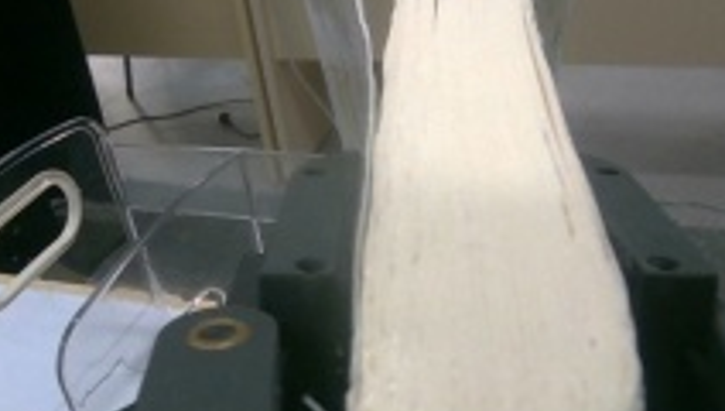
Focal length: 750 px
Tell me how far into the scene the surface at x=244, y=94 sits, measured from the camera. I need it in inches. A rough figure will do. 89 inches
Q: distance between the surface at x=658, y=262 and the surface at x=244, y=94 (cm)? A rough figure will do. 225 centimetres
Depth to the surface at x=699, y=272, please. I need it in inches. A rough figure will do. 3 inches
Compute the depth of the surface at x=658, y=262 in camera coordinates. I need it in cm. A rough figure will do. 7 centimetres
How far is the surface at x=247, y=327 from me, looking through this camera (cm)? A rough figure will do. 7 centimetres
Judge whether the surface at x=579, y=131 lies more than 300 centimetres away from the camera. no
